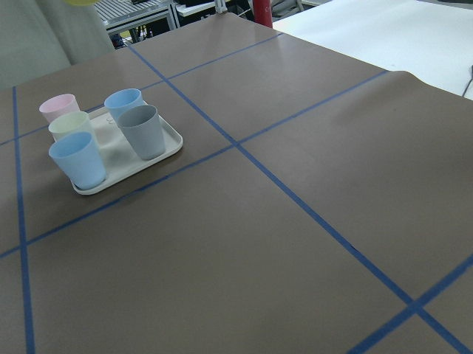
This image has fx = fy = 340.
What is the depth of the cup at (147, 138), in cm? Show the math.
Real span ~ 10.0 cm
Edge pixels: (133, 108), (156, 155)
Span in pixels = sqrt((156 - 133)**2 + (155 - 108)**2) = 52 px
Depth = focal length * real span / span in pixels = 340 * 10.0 / 52 = 65.4 cm
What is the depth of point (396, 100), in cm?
66.7
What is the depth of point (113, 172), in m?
0.65
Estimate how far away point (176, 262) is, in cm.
46.8
